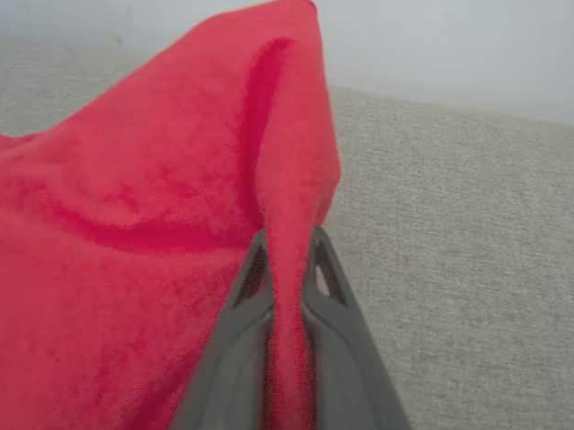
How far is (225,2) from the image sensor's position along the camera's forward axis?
1.305ft

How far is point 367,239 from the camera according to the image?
0.594ft

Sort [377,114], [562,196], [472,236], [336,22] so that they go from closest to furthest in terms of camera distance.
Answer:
[472,236]
[562,196]
[377,114]
[336,22]

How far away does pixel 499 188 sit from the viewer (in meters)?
0.213

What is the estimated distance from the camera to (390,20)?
38.0cm

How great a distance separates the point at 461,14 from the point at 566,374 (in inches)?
12.42

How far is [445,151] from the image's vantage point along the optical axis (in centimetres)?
23.1

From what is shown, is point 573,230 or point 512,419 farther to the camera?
point 573,230

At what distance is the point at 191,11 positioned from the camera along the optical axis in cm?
40.9

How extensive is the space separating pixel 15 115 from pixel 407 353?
216mm

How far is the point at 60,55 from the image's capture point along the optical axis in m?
0.279

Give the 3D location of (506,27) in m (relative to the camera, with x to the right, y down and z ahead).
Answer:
(0.183, -0.157, 0.365)

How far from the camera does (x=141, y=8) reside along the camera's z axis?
416 millimetres

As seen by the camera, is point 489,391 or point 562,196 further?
point 562,196

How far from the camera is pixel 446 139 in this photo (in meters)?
0.241

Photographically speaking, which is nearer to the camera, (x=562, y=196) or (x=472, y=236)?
(x=472, y=236)

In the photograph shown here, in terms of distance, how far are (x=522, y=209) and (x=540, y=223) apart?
0.010m

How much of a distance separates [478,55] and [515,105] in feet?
0.208

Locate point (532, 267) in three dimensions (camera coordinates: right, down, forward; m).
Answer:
(0.101, 0.022, 0.178)

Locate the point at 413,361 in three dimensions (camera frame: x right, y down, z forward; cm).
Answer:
(4.2, 4.9, 14.5)

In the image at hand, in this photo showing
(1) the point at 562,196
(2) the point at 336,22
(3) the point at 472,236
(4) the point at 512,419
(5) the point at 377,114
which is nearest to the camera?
(4) the point at 512,419

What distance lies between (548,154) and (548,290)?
0.104m

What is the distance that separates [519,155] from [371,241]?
0.381ft
